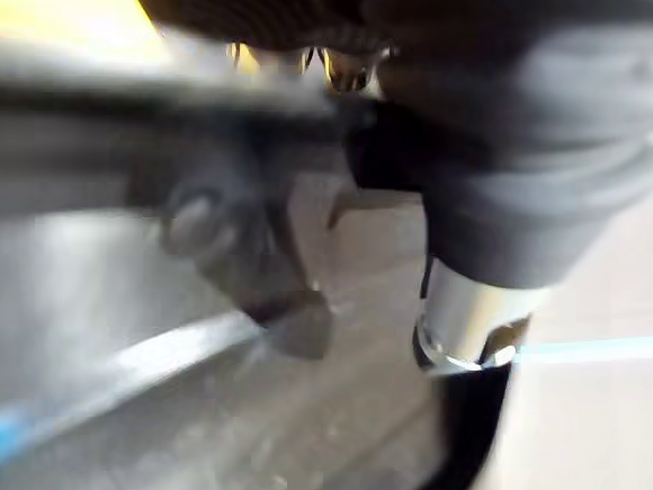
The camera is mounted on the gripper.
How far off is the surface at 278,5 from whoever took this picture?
I'd say 64 mm.
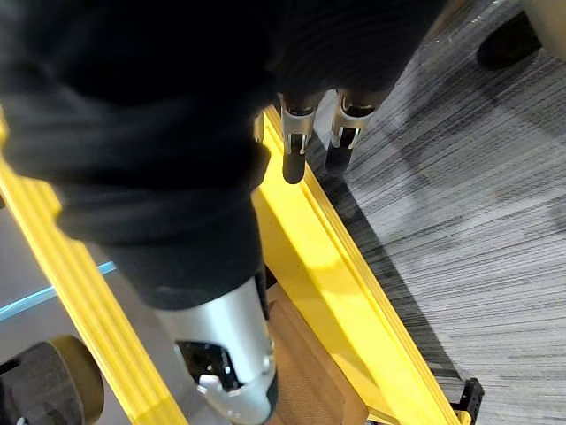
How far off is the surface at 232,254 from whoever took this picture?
I'd say 76 mm.
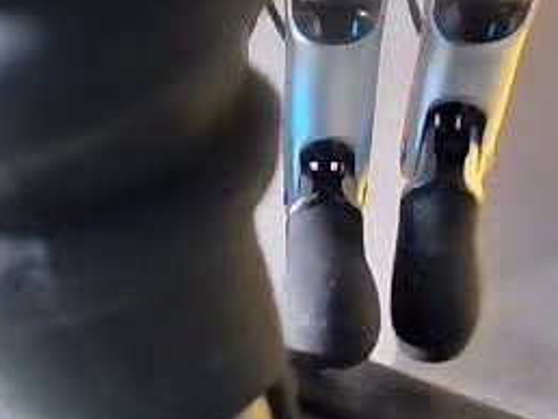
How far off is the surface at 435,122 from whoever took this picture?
I'd say 136 mm.
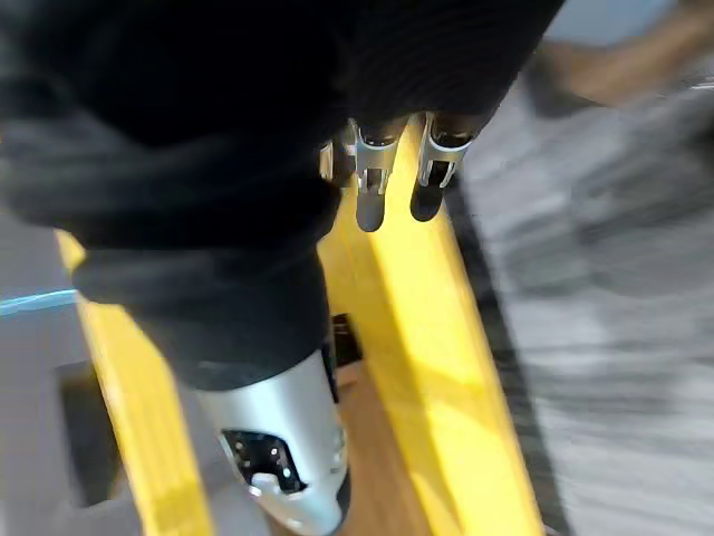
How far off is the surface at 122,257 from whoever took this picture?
I'd say 60 mm.
